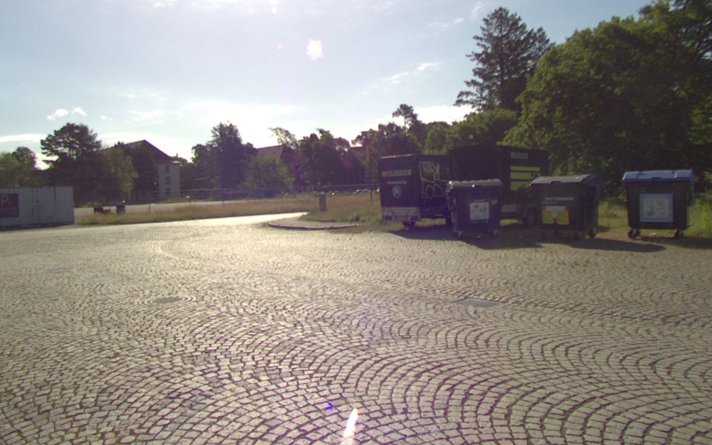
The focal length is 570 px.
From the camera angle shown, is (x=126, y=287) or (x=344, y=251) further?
(x=344, y=251)

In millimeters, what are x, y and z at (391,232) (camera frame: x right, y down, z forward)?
(1014, 260, 16740)

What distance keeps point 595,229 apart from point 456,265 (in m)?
5.06

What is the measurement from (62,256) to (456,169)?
1109 cm

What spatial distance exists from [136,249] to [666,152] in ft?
92.2

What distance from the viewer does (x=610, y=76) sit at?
34174mm

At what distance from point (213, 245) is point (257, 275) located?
6.54 metres

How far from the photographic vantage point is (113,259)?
12.7 meters

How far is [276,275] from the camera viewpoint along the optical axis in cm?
943

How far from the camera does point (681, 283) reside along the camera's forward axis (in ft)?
25.1

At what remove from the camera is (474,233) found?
1483 centimetres

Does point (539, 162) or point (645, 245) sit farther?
point (539, 162)

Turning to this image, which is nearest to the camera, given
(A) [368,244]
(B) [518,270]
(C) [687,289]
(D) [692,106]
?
(C) [687,289]

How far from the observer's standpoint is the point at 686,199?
12.5 metres

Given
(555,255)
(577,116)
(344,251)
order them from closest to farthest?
(555,255), (344,251), (577,116)

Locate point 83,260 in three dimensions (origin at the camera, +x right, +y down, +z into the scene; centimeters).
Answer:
(-654, 89, 1298)

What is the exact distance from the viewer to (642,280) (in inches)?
315

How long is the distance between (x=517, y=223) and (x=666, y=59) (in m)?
20.5

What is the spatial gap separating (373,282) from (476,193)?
6036 mm

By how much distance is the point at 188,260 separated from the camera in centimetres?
1238

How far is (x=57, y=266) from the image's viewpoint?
38.8 feet

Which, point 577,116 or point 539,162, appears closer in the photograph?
point 539,162

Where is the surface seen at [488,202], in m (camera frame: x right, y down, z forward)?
(3.18, -0.49, 14.20)
